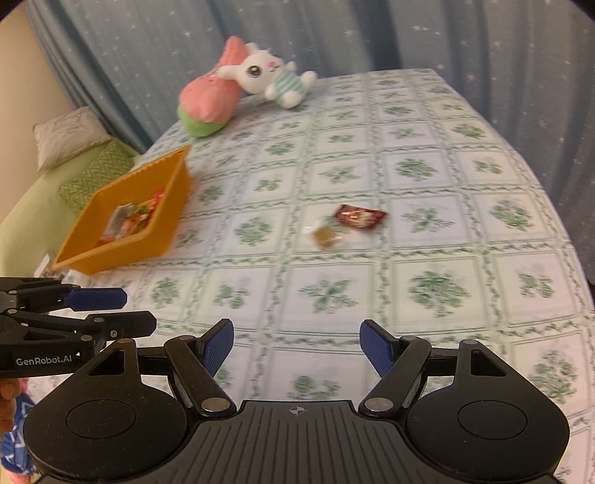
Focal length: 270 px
Measured from the camera, point <270, 378> is twenty-two centimetres away.
The depth at point <524, 266> is twenty centimetres.
The distance from point <258, 335> to point <524, 266> is twenty-six centimetres.
